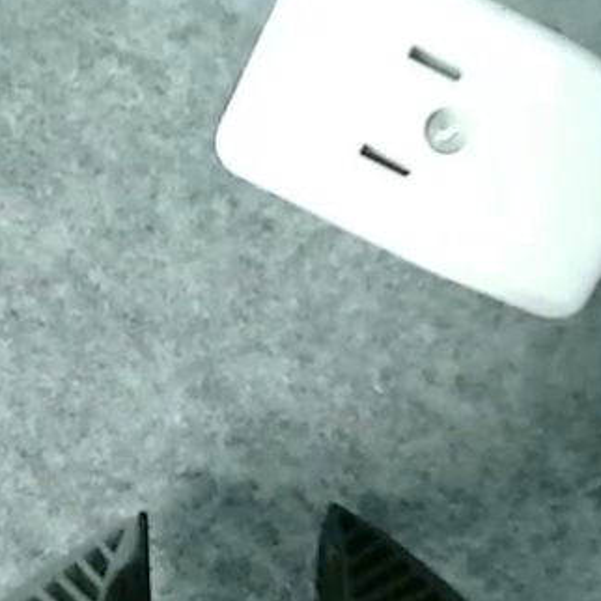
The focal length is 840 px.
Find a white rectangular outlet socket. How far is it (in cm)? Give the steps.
Location: (447, 131)
Edges: (389, 249), (507, 12)
Size in pixels = sqrt((507 - 389)**2 + (249 - 12)**2) = 265 px
Actual size ~ 2.8 cm
Depth = focal length * actual size / size in pixels = 840 * 2.8 / 265 = 8.9 cm
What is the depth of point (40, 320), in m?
0.12
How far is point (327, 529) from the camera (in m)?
0.12
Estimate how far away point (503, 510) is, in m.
0.12
